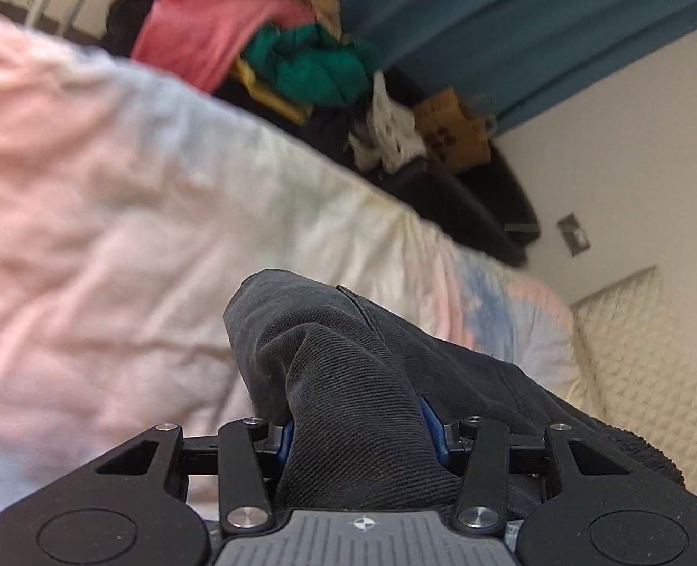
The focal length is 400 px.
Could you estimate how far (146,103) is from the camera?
328mm

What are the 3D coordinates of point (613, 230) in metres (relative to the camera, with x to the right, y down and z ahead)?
(0.981, -0.211, 1.229)

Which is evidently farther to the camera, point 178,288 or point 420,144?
point 420,144

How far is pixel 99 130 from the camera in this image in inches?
11.12

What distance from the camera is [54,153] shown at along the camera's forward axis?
0.246 m

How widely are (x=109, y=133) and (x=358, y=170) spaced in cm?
86.1

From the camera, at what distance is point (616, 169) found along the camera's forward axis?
1.273 m

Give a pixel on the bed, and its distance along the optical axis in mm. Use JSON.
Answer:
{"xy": [97, 257], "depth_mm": 259}

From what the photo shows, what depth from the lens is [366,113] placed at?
41.95 inches

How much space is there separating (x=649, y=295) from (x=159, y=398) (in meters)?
1.331

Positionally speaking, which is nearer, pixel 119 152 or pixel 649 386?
pixel 119 152

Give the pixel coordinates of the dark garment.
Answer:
[356, 363]

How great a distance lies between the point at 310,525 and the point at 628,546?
5.4cm

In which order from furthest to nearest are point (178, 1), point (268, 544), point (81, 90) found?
point (178, 1) > point (81, 90) > point (268, 544)

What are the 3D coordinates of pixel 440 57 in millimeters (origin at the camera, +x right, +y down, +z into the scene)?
(353, -904, 1358)

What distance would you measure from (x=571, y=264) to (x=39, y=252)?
1533 millimetres

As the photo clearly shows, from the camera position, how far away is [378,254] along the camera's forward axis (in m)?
0.553

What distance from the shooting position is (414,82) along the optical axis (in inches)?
57.56

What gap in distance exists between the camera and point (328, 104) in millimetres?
928
